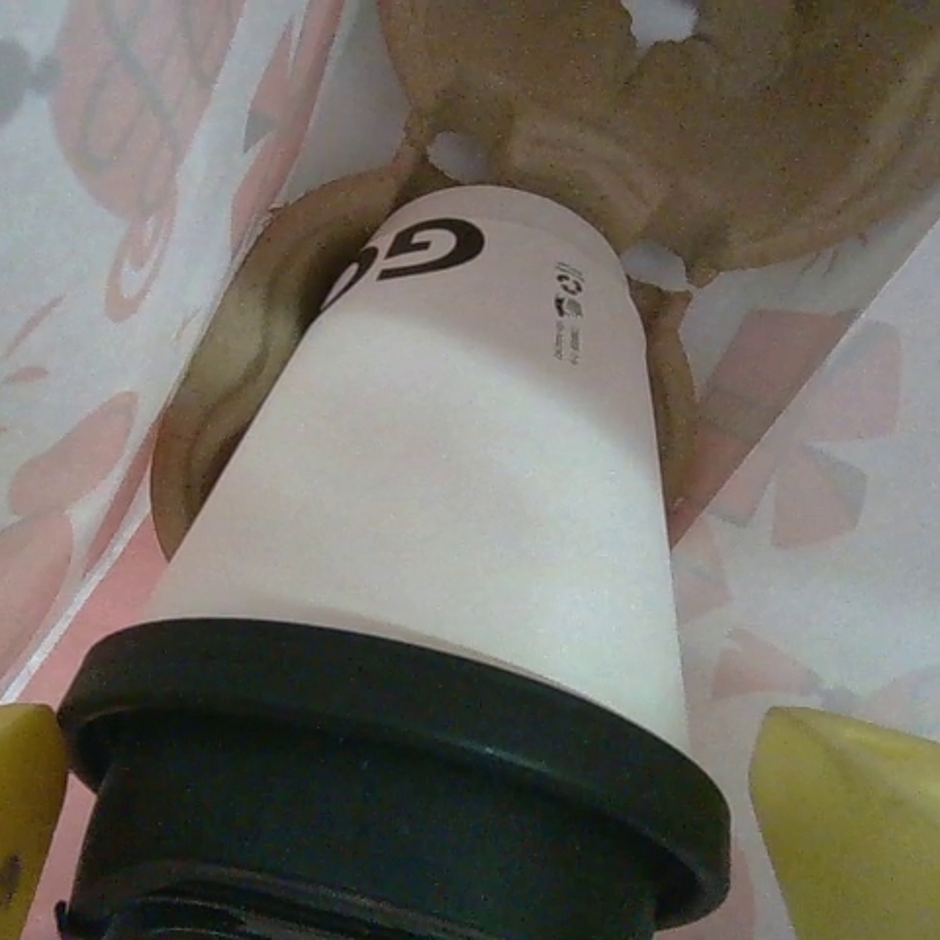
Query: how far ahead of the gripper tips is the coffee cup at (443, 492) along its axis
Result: 17 mm.
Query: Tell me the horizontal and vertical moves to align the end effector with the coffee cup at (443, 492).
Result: Right 4 mm / up 26 mm.
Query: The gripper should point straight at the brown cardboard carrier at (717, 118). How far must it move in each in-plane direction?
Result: Right 63 mm / up 66 mm.
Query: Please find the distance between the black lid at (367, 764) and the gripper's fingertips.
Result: 20 mm.
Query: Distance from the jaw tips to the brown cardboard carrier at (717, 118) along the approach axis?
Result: 104 mm.
